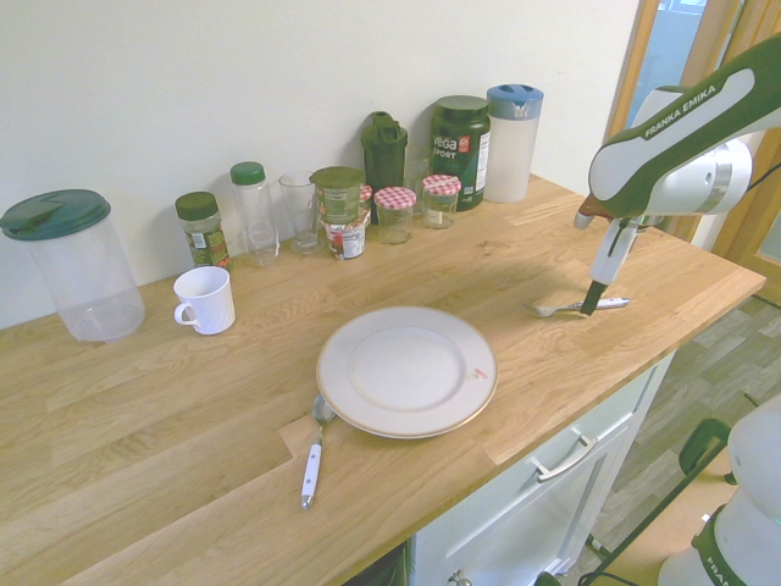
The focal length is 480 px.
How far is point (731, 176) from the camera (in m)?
0.535
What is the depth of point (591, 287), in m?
0.745
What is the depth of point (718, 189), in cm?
54.0
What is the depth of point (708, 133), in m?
0.441
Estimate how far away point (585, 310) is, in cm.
78.2
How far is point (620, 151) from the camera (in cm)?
53.6
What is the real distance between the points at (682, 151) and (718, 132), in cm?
3.6
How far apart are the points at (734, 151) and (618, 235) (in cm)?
15.3
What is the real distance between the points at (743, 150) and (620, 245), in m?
0.170
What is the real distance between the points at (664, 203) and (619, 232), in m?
0.097
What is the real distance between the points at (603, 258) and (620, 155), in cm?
17.3
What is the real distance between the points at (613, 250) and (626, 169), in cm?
15.4
